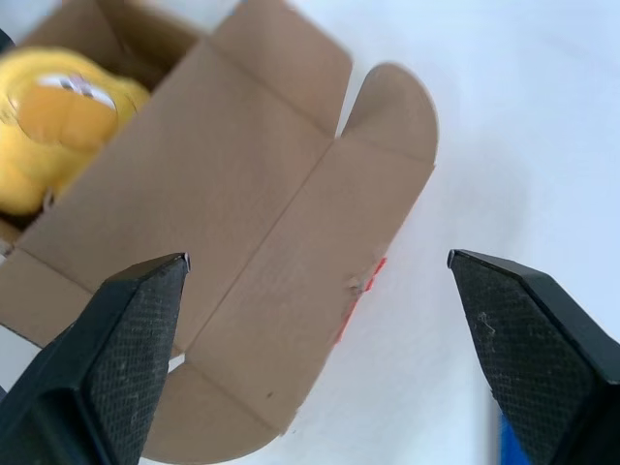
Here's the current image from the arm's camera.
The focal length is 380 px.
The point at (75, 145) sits 0.186 metres from the camera.
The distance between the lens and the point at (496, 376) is 0.080 metres.
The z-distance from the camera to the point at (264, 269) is 0.176 metres.
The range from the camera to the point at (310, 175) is 0.197 metres.
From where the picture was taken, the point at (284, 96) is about 0.201 metres away.
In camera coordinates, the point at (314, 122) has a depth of 0.207 metres.
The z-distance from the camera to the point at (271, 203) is 0.187 metres.
